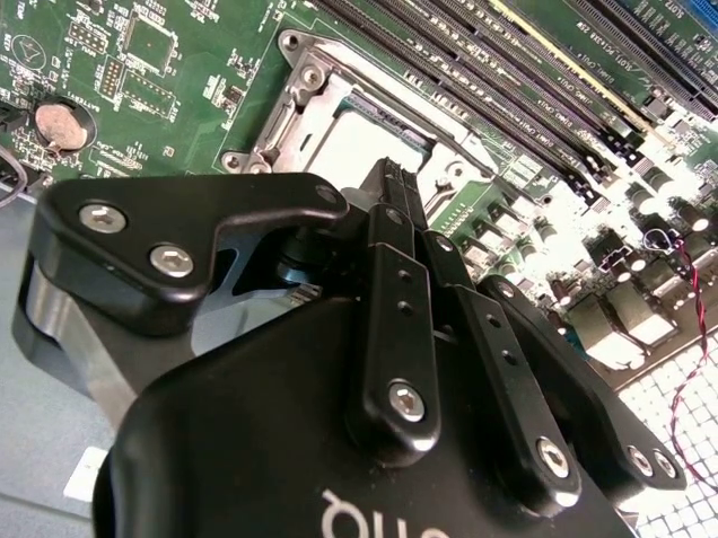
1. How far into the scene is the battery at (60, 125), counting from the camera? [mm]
183 mm
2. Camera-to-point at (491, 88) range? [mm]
170 mm
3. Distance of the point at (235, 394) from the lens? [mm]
65 mm
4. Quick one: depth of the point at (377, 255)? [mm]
103 mm
